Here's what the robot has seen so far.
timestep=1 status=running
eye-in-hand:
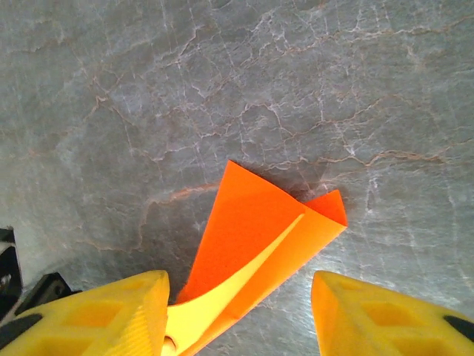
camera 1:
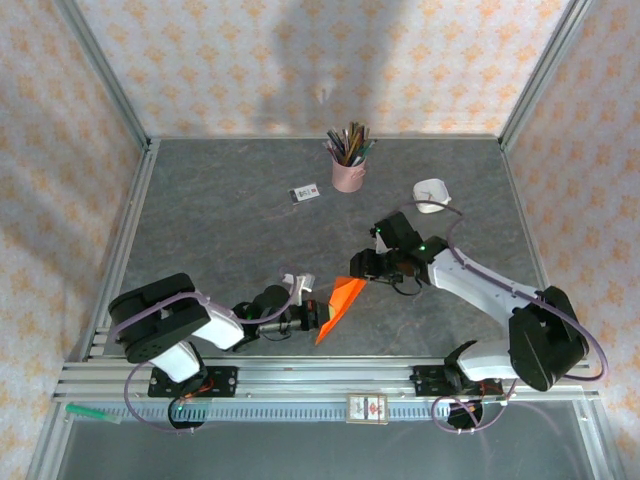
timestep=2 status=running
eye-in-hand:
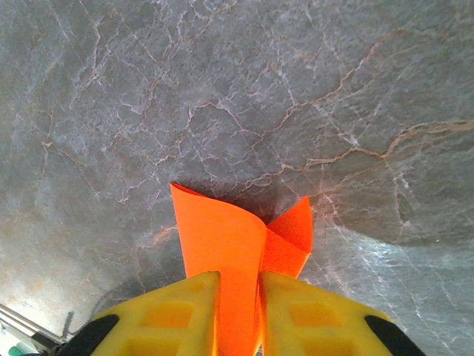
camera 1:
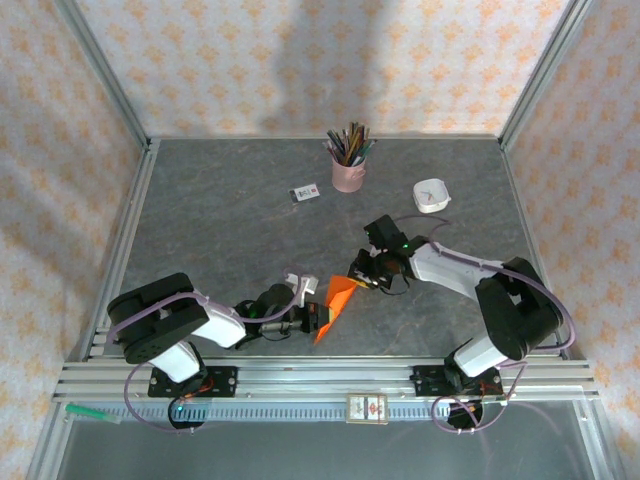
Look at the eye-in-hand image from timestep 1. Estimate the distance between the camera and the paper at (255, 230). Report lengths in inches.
Close to 6.8 in.

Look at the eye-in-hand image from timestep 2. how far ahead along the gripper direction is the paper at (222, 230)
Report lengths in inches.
Approx. 1.5 in.

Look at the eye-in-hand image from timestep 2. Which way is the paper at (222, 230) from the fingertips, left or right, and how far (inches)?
That's 0.3 in to the left.

